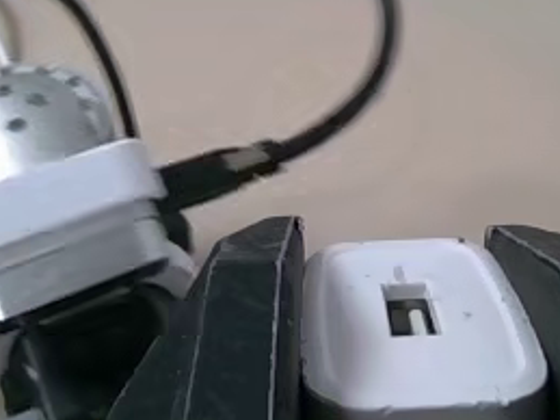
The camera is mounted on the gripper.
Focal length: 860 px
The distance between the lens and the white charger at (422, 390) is 72 mm.
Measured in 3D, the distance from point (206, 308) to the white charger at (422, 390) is 20 mm.
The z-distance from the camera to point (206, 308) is 75 mm.
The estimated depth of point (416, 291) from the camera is 85 mm.
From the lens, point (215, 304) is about 76 mm away.
